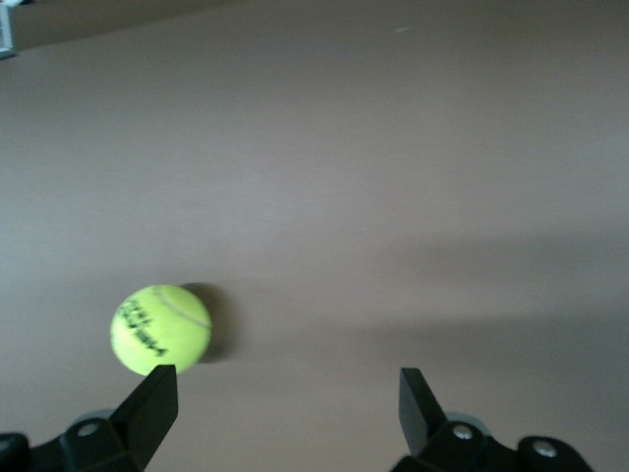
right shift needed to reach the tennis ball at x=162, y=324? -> no
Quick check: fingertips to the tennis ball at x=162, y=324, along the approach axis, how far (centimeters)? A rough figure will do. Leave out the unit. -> 11
